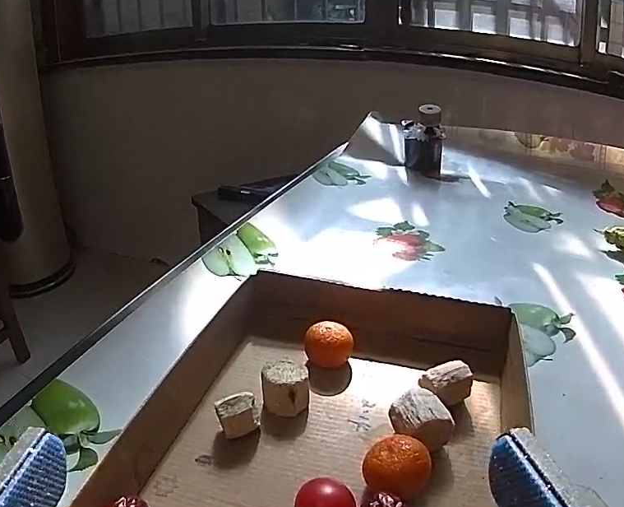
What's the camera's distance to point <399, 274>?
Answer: Somewhere near 469 mm.
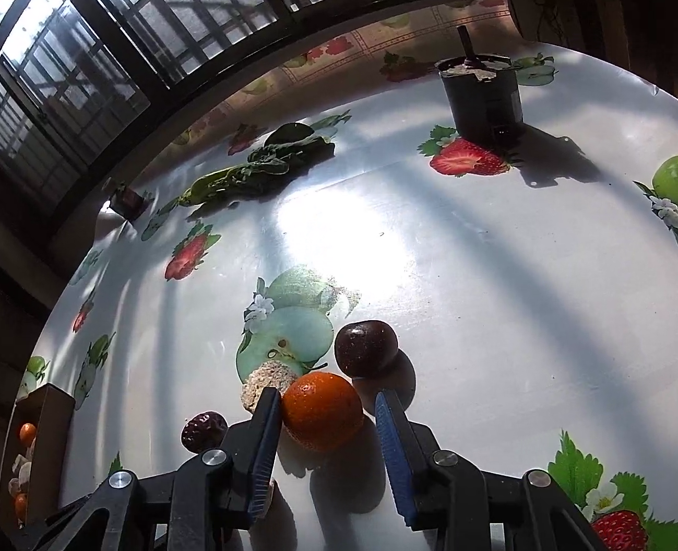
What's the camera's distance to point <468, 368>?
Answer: Somewhere near 119 mm.
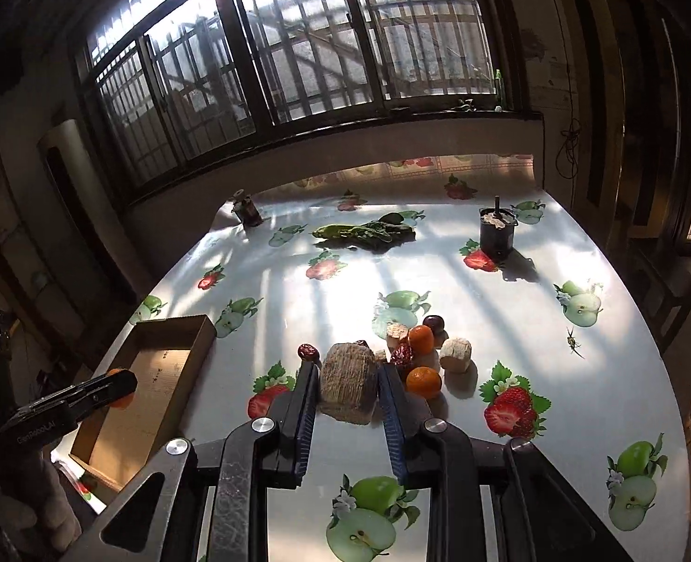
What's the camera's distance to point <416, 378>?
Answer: Somewhere near 262 mm.
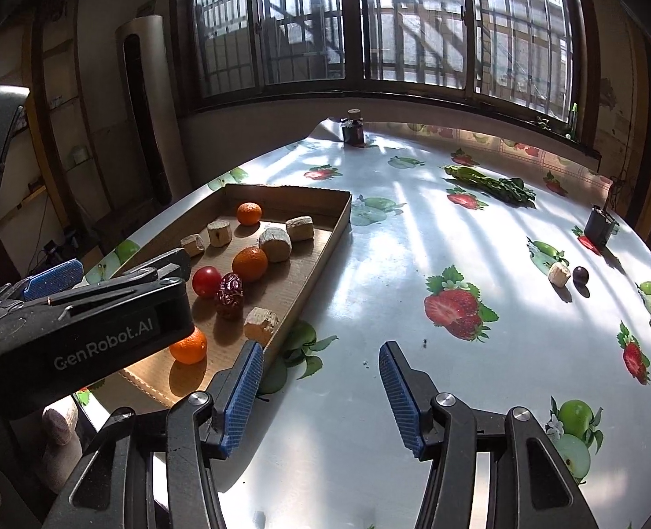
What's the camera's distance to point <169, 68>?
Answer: Somewhere near 1350 mm.
